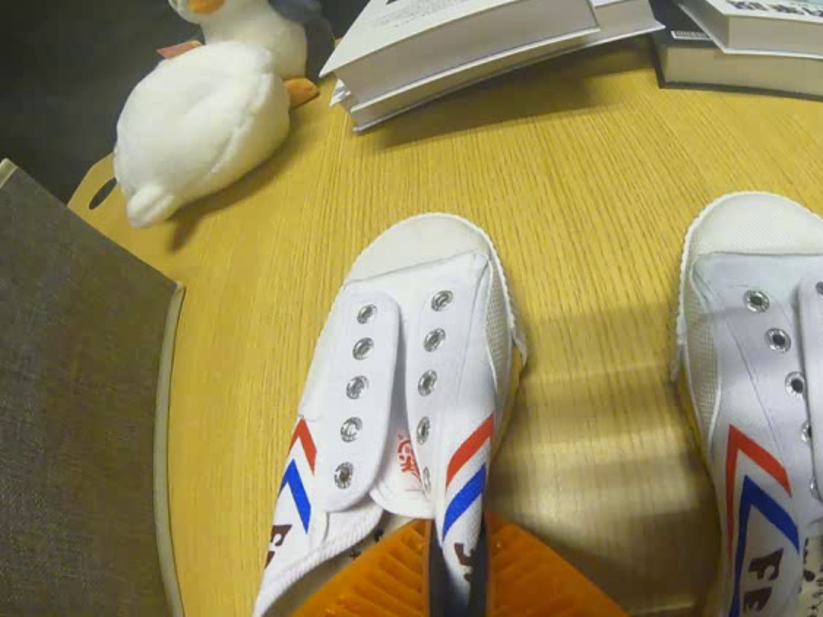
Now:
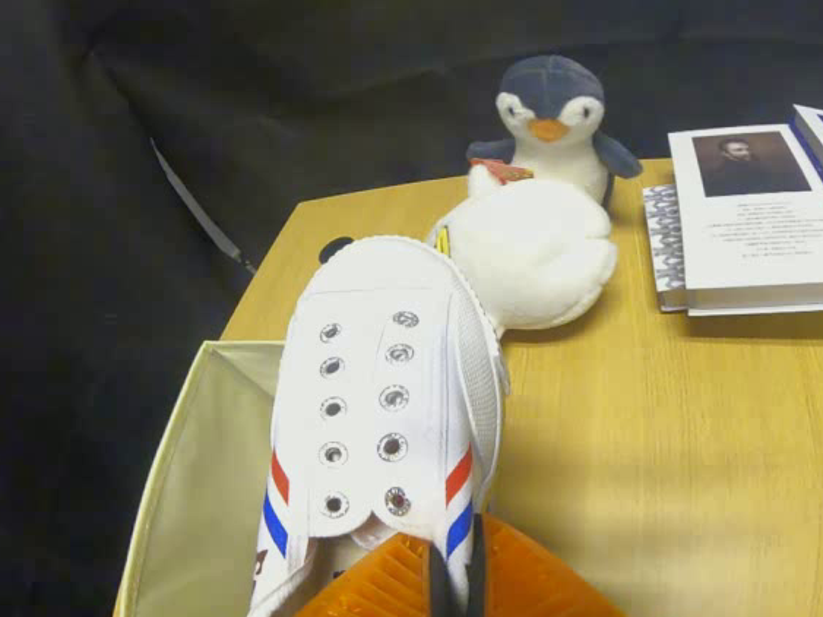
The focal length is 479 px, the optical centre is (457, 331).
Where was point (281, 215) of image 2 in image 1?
[75, 181]
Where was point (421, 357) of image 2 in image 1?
moved
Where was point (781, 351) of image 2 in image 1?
[508, 135]
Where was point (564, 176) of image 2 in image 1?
[238, 37]
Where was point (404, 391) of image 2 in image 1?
moved
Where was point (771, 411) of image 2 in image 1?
[491, 202]
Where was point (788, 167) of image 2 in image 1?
out of view
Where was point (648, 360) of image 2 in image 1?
[333, 186]
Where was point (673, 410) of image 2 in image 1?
[353, 232]
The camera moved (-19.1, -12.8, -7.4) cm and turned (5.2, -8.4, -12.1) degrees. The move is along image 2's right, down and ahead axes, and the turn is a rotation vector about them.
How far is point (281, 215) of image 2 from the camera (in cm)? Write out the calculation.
In image 1: (75, 181)
Lens distortion: too large to triangulate
Depth by eye: about 91.7 cm
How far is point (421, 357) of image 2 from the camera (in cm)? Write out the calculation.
In image 1: it moved, so can't triangulate
Depth by eye: about 15.0 cm
